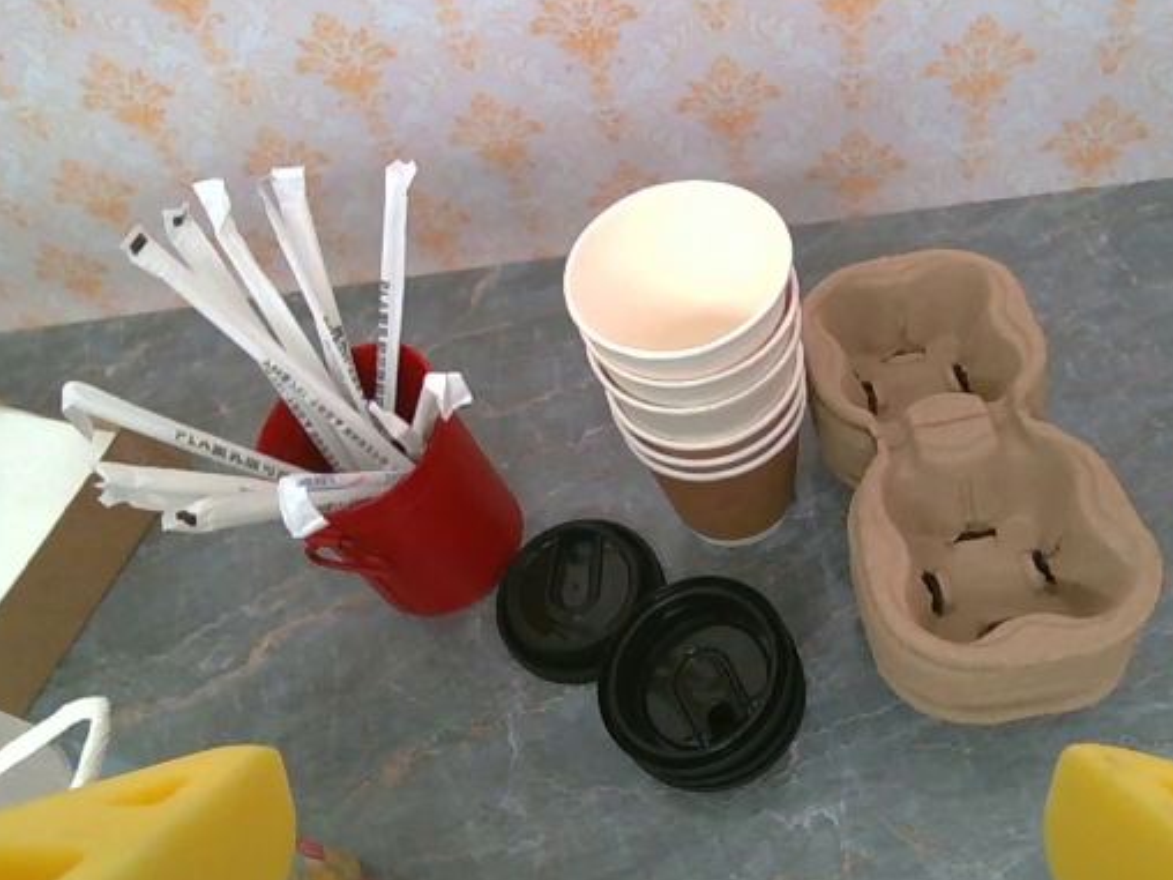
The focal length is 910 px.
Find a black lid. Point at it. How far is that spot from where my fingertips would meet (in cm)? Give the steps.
Where the fingertips would meet: pixel (668, 787), depth ≈ 9.3 cm
Black lid: pixel (576, 597), depth ≈ 46.0 cm
Ahead = object depth - fingertip depth = 46.0 - 9.3 = 36.7 cm
Right of the fingertips ≈ -4.6 cm
Down from the fingertips ≈ 4.1 cm
Total distance = √(ahead² + right² + down²) = √(36.7² + (-4.6)² + 4.1²) = 37.2 cm
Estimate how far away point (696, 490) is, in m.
0.414
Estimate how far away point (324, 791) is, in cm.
44.4
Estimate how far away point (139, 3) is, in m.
0.492
